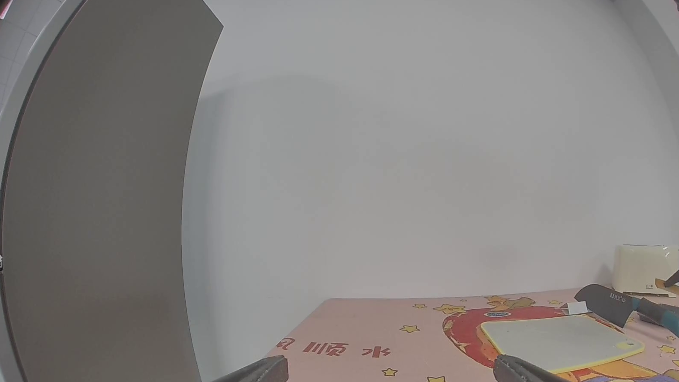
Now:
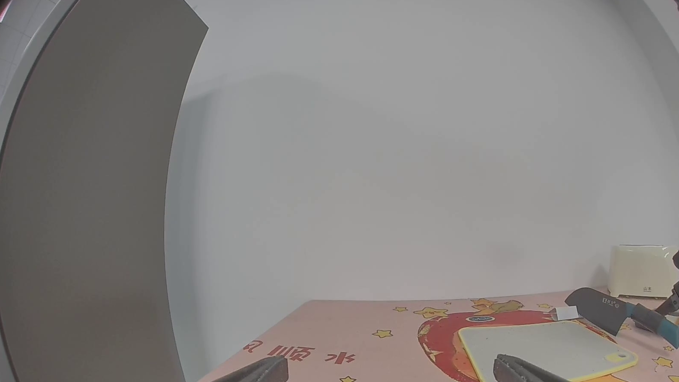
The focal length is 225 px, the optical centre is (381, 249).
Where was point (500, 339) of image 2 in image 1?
[520, 332]
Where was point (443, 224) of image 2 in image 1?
[458, 224]
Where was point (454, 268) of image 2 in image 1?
[468, 266]
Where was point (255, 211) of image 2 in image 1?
[272, 210]
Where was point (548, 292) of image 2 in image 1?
[557, 290]
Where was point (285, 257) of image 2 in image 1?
[303, 256]
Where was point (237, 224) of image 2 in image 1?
[254, 223]
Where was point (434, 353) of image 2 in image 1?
[462, 345]
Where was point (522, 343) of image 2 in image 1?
[540, 335]
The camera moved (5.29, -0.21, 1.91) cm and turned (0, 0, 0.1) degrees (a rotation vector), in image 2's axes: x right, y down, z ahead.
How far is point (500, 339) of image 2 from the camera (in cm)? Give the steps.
Match in image 1: (520, 332)
Lens distortion: too large to triangulate
Depth ≈ 34.3 cm
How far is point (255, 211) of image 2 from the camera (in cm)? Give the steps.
Match in image 1: (272, 210)
Lens distortion: too large to triangulate
Depth ≈ 63.9 cm
